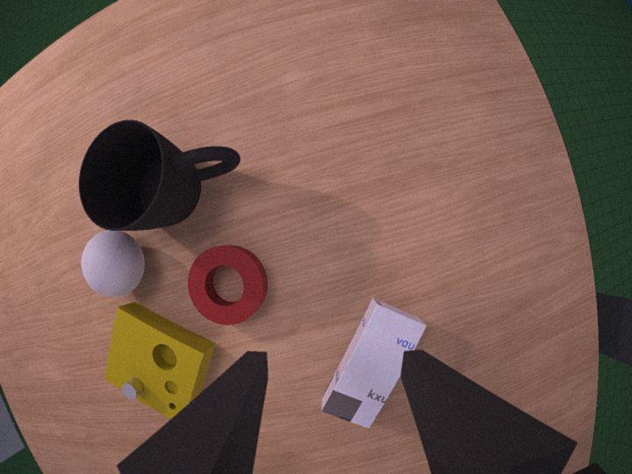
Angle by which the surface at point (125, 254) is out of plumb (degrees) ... 25
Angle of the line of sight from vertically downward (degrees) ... 3
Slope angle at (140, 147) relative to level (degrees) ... 84
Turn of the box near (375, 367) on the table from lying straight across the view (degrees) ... 66
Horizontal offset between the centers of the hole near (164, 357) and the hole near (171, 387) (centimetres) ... 2.8
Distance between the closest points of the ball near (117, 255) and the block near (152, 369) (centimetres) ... 0.9
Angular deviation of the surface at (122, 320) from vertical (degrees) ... 90
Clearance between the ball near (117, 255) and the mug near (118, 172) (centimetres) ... 1.2
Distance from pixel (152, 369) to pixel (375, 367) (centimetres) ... 18.2
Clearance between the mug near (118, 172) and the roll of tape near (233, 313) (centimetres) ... 3.3
